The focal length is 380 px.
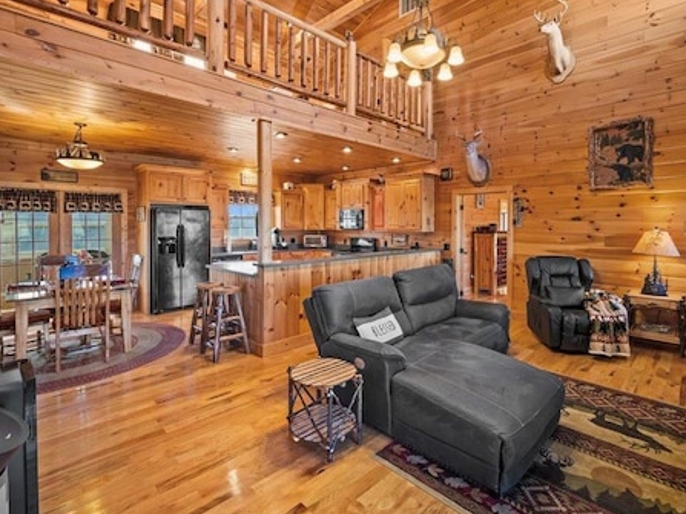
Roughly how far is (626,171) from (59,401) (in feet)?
20.7

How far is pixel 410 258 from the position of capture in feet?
18.9

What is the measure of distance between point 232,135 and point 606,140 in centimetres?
485

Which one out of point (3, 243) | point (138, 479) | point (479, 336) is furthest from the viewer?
point (3, 243)

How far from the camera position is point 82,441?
2691 millimetres

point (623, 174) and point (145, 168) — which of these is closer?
point (623, 174)

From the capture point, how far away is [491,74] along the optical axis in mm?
5575

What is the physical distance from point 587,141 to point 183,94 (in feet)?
15.9

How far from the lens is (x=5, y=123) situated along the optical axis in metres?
4.72

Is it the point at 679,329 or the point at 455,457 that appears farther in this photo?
the point at 679,329

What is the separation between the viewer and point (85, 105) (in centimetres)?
379

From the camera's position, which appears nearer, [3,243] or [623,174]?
[623,174]

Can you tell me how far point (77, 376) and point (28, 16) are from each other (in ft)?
9.77

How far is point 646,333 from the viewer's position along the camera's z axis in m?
4.07

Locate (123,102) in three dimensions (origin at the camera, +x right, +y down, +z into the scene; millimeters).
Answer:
(-2034, -1469, 3631)

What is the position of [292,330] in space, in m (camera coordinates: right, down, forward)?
(-0.56, 0.84, 4.52)

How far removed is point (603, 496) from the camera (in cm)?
196

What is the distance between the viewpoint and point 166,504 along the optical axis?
2086 millimetres

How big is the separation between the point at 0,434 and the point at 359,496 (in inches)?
60.7

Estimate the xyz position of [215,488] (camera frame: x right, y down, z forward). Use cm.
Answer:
(-67, 123, 218)

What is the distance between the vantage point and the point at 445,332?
11.2 feet

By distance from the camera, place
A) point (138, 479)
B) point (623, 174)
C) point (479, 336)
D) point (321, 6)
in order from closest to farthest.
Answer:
point (138, 479), point (479, 336), point (623, 174), point (321, 6)

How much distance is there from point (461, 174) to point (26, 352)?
6.07 metres
